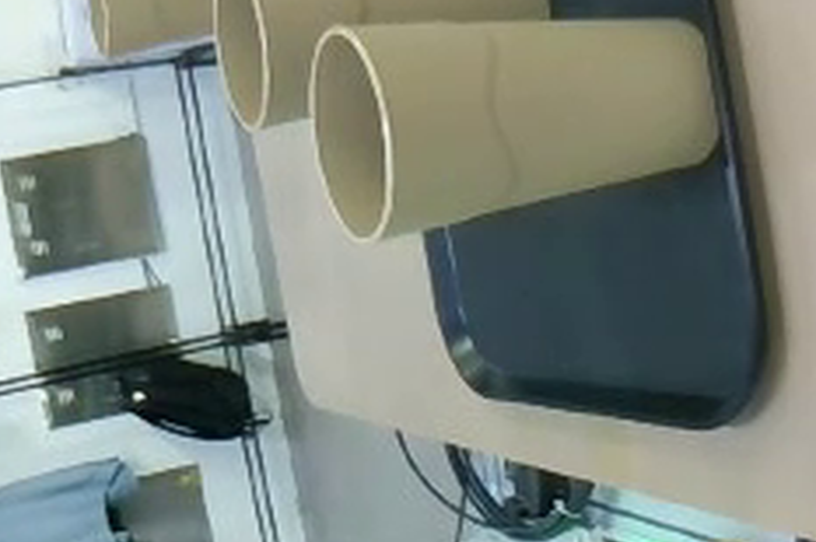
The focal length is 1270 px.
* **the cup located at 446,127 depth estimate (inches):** 18.0
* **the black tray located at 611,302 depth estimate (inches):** 25.4
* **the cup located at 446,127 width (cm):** 7.2
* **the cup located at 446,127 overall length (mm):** 167
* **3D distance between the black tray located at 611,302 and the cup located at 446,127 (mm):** 213
